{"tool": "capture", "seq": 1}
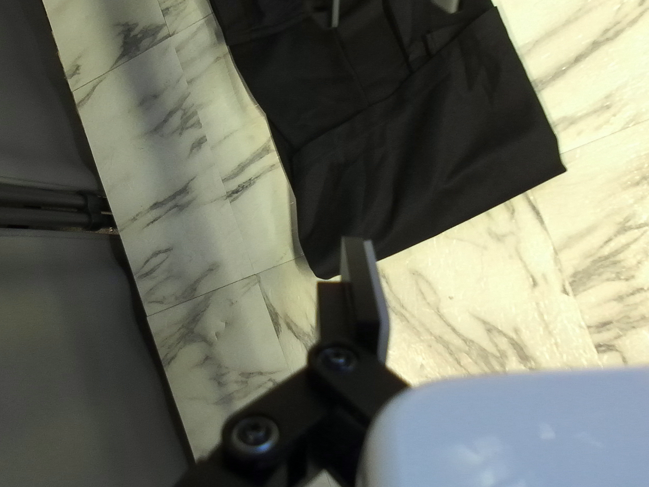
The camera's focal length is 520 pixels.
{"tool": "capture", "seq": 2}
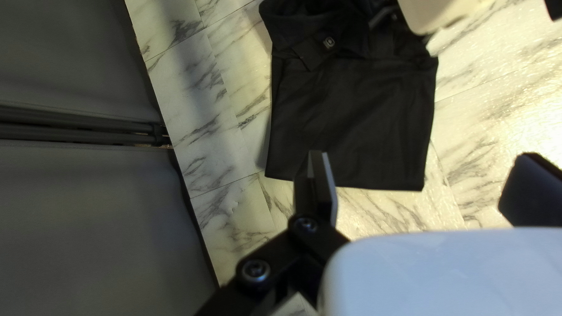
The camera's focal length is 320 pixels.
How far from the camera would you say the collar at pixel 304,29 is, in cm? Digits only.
56.4
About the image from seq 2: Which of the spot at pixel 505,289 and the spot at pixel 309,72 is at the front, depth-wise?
spot at pixel 505,289
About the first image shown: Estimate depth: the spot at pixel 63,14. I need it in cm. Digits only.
67.3
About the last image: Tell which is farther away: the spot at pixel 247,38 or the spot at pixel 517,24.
spot at pixel 247,38
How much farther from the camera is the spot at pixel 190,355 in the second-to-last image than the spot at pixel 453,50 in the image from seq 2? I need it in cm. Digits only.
12.0
